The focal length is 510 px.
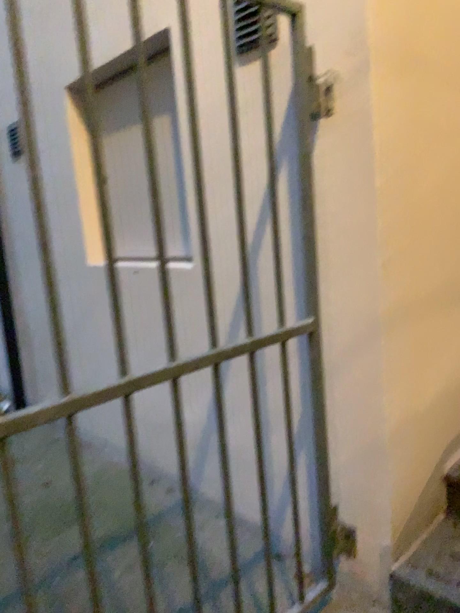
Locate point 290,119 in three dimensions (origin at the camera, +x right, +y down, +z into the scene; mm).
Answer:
(173, -511, 1460)

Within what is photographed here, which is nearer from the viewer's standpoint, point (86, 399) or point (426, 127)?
point (86, 399)

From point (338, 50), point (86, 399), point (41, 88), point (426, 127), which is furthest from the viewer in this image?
point (41, 88)

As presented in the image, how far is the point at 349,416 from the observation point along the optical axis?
1.55m

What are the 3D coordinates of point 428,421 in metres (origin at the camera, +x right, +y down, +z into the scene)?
(0.62, 0.38, 1.59)

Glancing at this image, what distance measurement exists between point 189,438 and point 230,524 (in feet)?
1.17

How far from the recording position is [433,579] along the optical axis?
144 centimetres

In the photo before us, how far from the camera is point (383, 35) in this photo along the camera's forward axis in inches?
52.1

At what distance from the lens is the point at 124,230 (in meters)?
2.42

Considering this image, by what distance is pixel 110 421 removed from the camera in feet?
8.43

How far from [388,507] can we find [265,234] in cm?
91

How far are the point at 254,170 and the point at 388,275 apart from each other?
0.55m

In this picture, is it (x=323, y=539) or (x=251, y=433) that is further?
(x=251, y=433)

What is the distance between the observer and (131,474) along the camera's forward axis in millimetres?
1147

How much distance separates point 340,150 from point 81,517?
52.5 inches

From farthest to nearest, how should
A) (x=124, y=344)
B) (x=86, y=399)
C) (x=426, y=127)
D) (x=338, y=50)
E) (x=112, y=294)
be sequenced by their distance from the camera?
1. (x=124, y=344)
2. (x=426, y=127)
3. (x=338, y=50)
4. (x=112, y=294)
5. (x=86, y=399)

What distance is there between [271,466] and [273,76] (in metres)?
1.26

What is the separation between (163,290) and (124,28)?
107 cm

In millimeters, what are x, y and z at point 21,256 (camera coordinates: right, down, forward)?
(-1325, -278, 3289)

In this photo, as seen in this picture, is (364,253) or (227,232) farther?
(227,232)

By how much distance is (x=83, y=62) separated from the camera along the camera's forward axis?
2.37 m

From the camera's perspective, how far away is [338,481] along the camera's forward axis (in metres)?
1.63

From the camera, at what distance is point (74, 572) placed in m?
1.77
